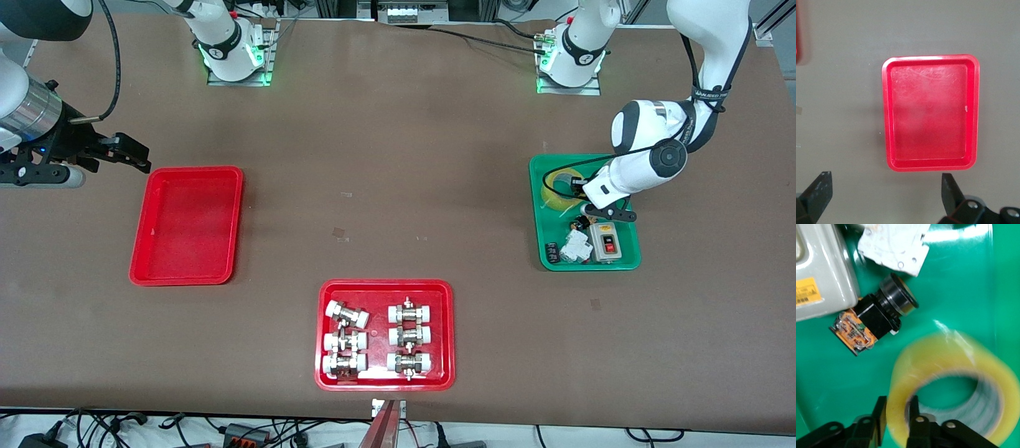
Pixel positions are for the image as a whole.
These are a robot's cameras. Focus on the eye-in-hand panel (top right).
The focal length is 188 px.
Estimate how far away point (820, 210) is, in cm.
12.7
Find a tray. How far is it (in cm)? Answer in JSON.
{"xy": [931, 112], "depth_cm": 55.3}
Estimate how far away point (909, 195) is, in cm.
60.4
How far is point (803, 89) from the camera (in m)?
0.547
